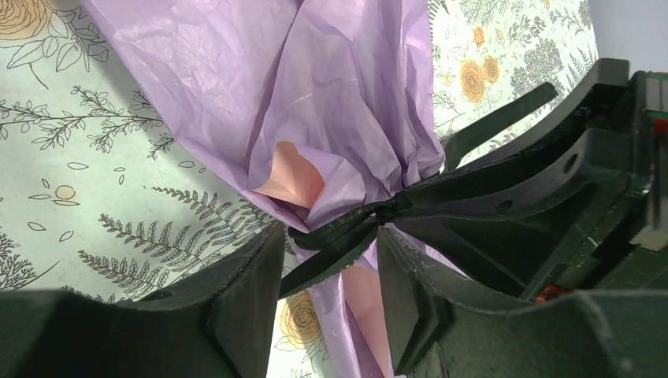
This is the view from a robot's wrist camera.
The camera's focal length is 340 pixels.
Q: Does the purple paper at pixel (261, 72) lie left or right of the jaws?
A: left
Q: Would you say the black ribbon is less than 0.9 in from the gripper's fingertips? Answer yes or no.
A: no
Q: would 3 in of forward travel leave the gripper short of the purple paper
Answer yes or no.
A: yes
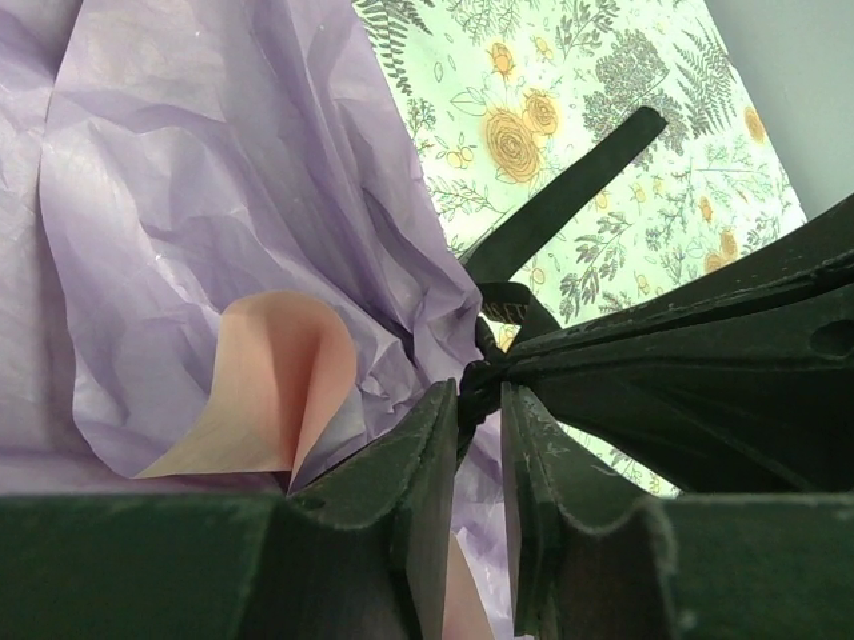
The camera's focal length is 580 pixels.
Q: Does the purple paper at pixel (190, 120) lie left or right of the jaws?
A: left
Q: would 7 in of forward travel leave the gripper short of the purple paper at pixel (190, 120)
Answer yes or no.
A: no
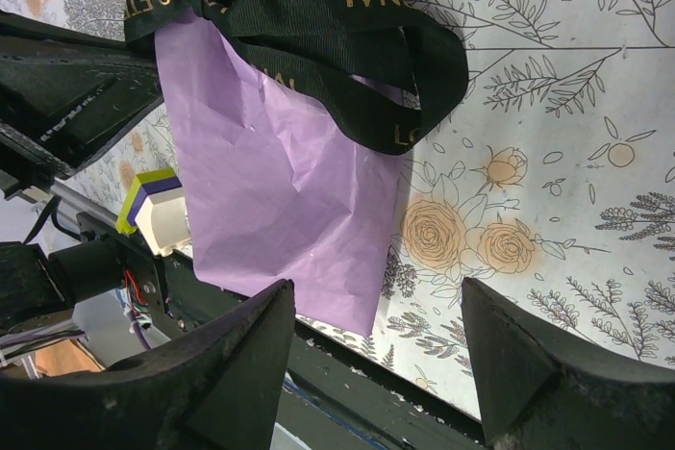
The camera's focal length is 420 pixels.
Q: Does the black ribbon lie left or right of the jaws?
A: left
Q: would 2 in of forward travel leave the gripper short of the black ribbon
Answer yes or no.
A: yes
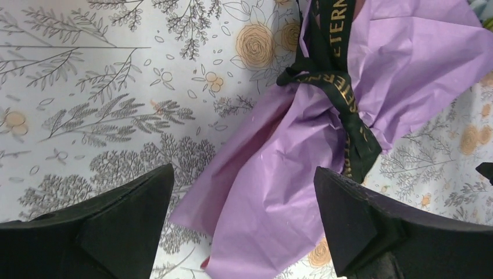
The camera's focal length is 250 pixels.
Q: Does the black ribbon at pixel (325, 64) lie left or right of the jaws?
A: right
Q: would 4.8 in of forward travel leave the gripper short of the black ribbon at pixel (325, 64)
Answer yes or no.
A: no
